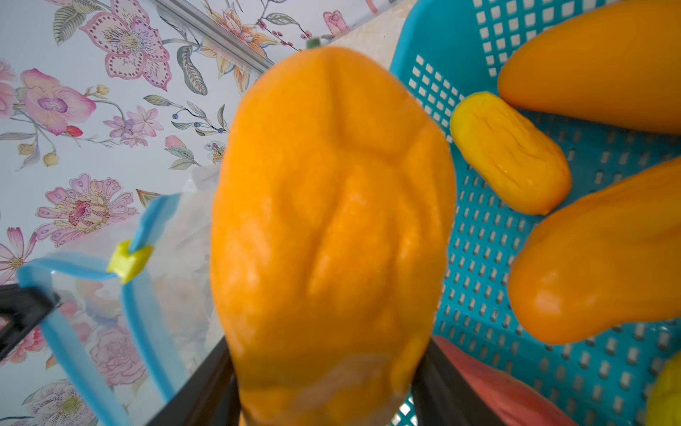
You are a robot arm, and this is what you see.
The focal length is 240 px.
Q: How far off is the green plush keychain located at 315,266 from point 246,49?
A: The camera can't see the green plush keychain from here.
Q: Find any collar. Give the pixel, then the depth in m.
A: I don't see any collar in this image.
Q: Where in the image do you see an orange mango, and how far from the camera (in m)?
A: 332,220, 0.059 m
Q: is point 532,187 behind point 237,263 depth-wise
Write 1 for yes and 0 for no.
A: 1
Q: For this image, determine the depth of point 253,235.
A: Estimated at 0.056 m.
